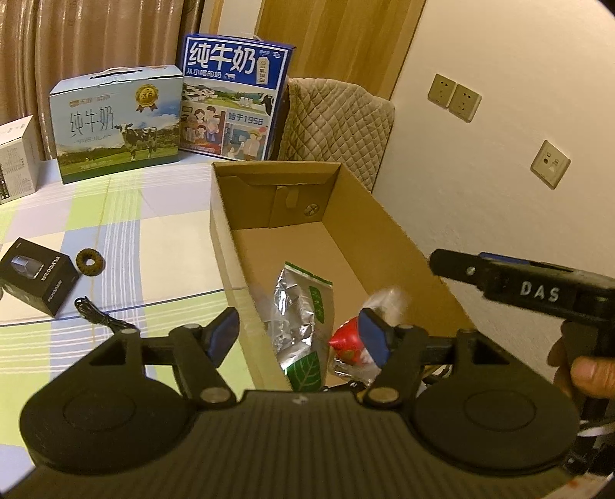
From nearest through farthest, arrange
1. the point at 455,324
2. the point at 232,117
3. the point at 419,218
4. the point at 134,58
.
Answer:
1. the point at 455,324
2. the point at 232,117
3. the point at 419,218
4. the point at 134,58

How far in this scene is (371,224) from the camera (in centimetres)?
40.9

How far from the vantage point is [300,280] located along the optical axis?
0.377m

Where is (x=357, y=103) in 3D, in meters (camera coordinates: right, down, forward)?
(0.166, -0.406, 0.751)

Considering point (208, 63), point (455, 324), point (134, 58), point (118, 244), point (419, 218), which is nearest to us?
point (455, 324)

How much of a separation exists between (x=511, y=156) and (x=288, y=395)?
0.768 meters

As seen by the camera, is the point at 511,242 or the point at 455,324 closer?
the point at 455,324

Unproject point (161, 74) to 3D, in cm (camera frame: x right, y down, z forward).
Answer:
(-26.6, -32.5, 43.3)

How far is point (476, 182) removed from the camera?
2.161ft

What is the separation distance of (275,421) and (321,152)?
0.801m

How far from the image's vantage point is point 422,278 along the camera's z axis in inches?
12.87

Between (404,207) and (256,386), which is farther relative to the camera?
(404,207)

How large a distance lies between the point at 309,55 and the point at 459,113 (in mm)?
438

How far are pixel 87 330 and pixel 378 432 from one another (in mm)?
373

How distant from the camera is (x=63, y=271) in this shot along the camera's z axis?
11.18 inches

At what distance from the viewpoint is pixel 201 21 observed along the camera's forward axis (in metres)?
0.973

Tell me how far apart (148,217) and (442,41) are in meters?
0.894

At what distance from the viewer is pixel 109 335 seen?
11.23 inches

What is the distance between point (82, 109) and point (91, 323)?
38.3cm

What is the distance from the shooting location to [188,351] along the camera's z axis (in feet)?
0.260

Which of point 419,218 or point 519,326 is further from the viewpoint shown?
point 419,218

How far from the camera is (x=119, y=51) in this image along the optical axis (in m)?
0.922

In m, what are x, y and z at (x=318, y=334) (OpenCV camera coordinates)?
(0.022, 0.104, 0.318)
